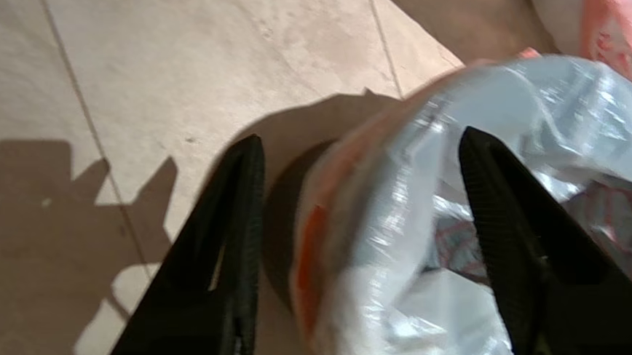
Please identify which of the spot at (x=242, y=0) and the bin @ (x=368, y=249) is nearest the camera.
the bin @ (x=368, y=249)

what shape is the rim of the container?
the rim is curved and looks round.

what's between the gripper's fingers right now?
the plastic-covered rim of a bin

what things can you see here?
a lined bin, plastic bag, tiled floor, gripper fingers

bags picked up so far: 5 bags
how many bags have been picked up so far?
5 bags have been picked up so far.

